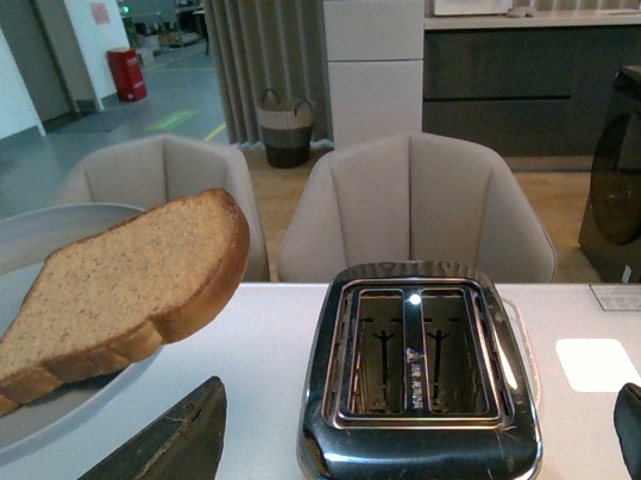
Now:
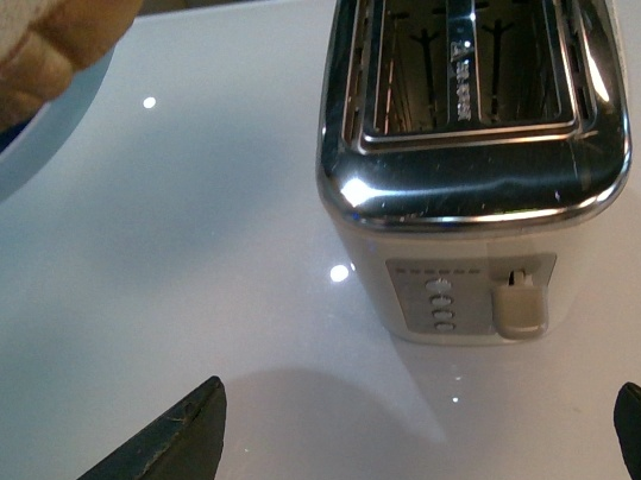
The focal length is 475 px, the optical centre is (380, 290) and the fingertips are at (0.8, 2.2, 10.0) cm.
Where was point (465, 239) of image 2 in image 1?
out of view
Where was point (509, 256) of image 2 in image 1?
out of view
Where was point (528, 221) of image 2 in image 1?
out of view
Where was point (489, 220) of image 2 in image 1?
out of view
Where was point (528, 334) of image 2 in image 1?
out of view
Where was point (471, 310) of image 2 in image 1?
out of view
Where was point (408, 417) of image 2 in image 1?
out of view
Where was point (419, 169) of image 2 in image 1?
[383, 445]
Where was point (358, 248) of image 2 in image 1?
out of view
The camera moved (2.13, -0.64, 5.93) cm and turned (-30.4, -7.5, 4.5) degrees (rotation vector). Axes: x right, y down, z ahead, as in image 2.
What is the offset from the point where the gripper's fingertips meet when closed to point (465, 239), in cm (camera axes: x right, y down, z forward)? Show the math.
Match in image 1: out of view, so can't triangulate
Depth by eye ≈ 21.0 cm
Right of the camera = (x − centre x) × depth / focal length = (465 − 380) × 21.0 / 475 = 3.8 cm
Down from the camera = (y − centre y) × depth / focal length = (239 − 290) × 21.0 / 475 = -2.3 cm
Offset = (right, down, depth) − fingertips = (3.8, -2.3, 21.0) − (0.8, 2.2, 10.0) = (3.0, -4.5, 11.0) cm
Would the fingertips close on that exact spot? no
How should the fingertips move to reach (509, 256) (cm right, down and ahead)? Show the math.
Match in image 1: out of view, so can't triangulate
Depth by eye ≈ 21.9 cm
Right of the camera = (x − centre x) × depth / focal length = (509 − 380) × 21.9 / 475 = 5.9 cm
Down from the camera = (y − centre y) × depth / focal length = (256 − 290) × 21.9 / 475 = -1.6 cm
Offset = (right, down, depth) − fingertips = (5.9, -1.6, 21.9) − (0.8, 2.2, 10.0) = (5.1, -3.8, 11.9) cm
Would the fingertips close on that exact spot? no
